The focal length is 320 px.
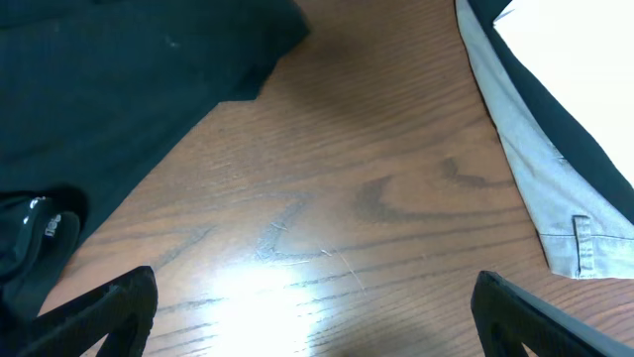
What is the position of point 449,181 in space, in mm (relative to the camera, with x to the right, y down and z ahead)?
(117, 4, 278)

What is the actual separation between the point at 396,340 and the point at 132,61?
33.0cm

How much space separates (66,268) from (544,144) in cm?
40.9

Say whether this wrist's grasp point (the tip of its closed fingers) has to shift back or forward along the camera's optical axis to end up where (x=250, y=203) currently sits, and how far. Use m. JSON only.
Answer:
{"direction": "forward", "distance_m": 0.180}

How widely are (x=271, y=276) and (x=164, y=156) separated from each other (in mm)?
137

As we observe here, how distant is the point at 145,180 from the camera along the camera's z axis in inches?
10.74

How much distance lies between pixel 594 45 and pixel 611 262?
0.171m

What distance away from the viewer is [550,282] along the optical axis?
0.917 ft

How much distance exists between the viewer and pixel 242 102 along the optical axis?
0.275m

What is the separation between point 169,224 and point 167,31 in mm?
165

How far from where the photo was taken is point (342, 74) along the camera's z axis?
0.908 ft

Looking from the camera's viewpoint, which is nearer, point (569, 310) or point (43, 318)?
point (43, 318)

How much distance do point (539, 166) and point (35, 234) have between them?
411 mm

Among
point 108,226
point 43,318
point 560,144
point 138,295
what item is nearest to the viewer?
point 43,318

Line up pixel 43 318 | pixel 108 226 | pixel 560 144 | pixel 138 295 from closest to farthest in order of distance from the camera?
pixel 43 318 → pixel 138 295 → pixel 560 144 → pixel 108 226

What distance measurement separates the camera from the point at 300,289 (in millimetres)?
275

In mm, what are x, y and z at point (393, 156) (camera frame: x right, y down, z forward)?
(69, -18, 277)

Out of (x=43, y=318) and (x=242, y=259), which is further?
(x=242, y=259)

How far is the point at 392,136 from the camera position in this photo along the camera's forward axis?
27.7cm

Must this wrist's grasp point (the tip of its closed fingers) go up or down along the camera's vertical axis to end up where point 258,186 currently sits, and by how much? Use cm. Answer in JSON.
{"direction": "up", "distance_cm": 2.6}

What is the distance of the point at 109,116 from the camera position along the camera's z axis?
27.1 centimetres

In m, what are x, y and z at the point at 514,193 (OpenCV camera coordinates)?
(0.175, 0.015, 0.279)

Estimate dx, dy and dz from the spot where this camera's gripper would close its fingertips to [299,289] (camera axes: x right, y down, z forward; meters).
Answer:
(-0.012, 0.061, 0.180)

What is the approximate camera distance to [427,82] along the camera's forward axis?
0.278 meters

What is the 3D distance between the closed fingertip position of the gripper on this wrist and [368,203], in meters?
0.188

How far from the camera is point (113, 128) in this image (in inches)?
10.69

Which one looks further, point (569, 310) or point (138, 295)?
point (569, 310)
